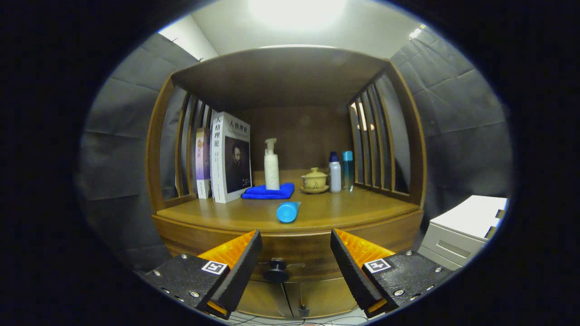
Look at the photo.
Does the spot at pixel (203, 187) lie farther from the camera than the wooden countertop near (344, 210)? yes
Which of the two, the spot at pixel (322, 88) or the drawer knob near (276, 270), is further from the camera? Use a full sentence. From the camera's viewpoint, the farther of the spot at pixel (322, 88) and the drawer knob near (276, 270) is the spot at pixel (322, 88).
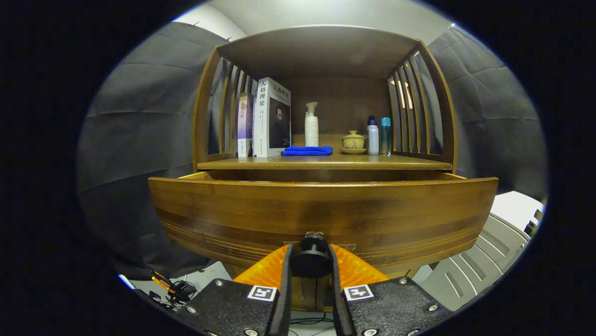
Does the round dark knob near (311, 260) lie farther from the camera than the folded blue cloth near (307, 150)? no
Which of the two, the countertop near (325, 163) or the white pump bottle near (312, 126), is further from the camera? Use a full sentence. From the camera's viewpoint, the farther of the countertop near (325, 163) and the white pump bottle near (312, 126) is the white pump bottle.
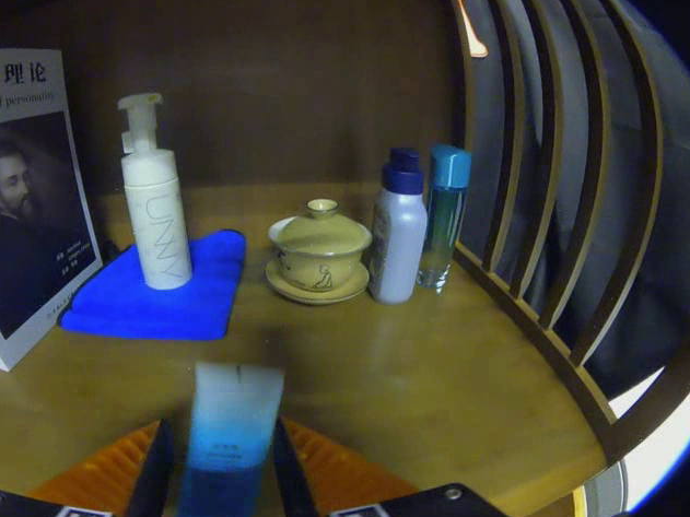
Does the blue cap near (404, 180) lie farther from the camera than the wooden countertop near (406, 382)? yes
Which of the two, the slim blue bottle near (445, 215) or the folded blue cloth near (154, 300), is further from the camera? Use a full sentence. From the camera's viewpoint, the farther of the slim blue bottle near (445, 215) and the folded blue cloth near (154, 300) is the slim blue bottle.
